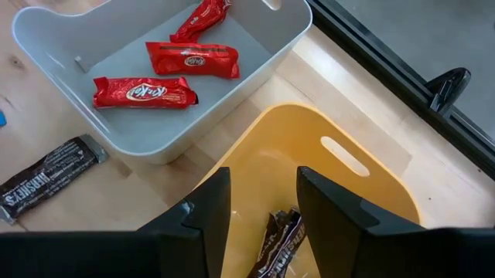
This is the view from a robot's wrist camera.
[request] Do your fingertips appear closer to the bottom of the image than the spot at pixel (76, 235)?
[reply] no
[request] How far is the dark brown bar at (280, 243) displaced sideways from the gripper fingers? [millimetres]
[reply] 17 millimeters to the right
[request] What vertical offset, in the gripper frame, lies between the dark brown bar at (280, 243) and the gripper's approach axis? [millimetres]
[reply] 98 millimeters down
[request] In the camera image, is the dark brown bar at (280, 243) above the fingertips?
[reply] no
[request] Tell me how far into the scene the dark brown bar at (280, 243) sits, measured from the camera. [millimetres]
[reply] 206 millimeters
